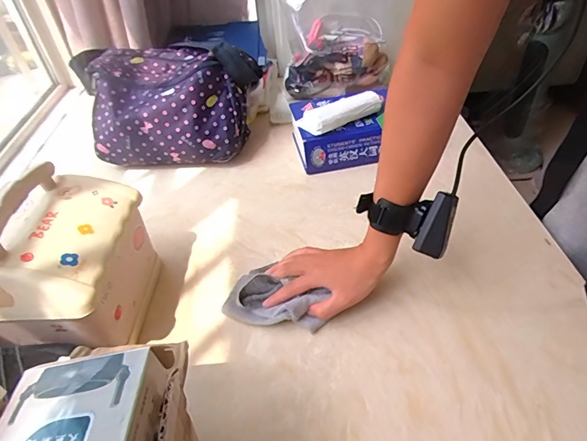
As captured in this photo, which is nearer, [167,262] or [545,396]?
[545,396]

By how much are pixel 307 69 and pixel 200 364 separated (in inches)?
25.12

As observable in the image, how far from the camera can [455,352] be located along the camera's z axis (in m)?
0.44

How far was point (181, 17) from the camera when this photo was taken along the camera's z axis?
928 mm

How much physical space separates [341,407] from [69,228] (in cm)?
33.7

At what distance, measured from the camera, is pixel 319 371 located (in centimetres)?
44.1

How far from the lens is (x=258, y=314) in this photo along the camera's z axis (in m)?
0.49

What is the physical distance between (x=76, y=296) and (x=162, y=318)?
14.8 cm

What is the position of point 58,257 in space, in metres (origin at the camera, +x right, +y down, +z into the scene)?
(-0.227, 0.036, 0.398)

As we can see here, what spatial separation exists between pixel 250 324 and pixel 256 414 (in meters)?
0.10

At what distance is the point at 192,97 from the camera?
68.4cm

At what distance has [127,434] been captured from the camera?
22.3 cm

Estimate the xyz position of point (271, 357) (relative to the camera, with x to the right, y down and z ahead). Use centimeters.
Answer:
(-2.5, 15.5, 45.9)

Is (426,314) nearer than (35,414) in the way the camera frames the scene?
No

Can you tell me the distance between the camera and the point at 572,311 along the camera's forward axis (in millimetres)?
467

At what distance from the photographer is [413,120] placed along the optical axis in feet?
1.21

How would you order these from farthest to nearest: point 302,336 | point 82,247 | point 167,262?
point 167,262, point 302,336, point 82,247

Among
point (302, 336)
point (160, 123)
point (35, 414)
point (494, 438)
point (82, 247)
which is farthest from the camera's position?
point (160, 123)

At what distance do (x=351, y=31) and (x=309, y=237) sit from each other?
1.834 feet

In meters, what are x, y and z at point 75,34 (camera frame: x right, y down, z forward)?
(-0.498, -0.425, 0.943)

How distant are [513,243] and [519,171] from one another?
1264mm

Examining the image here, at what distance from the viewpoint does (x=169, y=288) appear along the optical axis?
1.823 feet

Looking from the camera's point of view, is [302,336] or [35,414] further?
[302,336]
